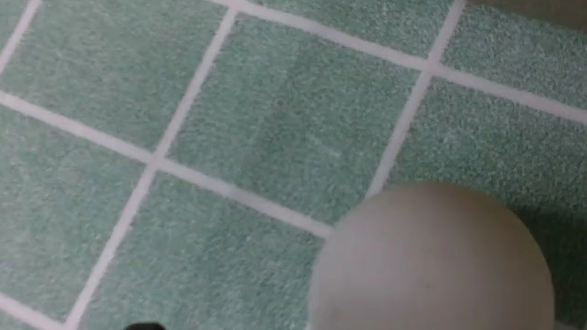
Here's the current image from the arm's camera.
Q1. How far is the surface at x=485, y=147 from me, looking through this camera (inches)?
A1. Approx. 6 inches.

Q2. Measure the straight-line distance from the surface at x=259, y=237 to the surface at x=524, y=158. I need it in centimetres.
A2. Approx. 5 centimetres.

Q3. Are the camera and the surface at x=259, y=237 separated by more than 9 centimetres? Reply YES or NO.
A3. YES.

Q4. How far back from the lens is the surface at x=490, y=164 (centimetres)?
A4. Approx. 16 centimetres.

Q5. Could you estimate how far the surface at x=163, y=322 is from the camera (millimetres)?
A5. Approx. 168 millimetres.

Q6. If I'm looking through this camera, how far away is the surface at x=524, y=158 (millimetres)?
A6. Approx. 159 millimetres.

